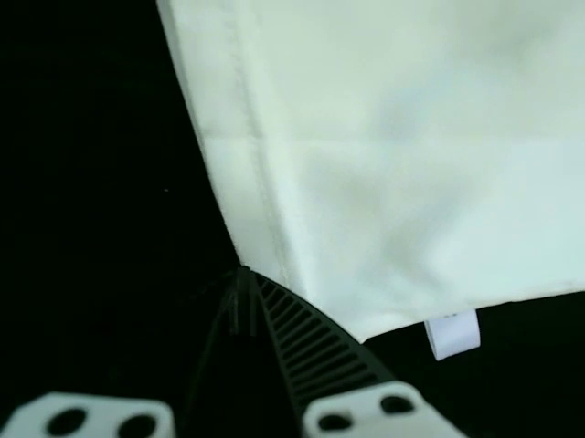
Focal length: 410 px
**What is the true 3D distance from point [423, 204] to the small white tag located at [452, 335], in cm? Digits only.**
5.8

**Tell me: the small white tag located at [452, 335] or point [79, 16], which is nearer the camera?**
point [79, 16]

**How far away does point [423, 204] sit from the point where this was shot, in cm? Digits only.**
15.9

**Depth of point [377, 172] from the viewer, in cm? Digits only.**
15.4

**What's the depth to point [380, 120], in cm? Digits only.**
15.3

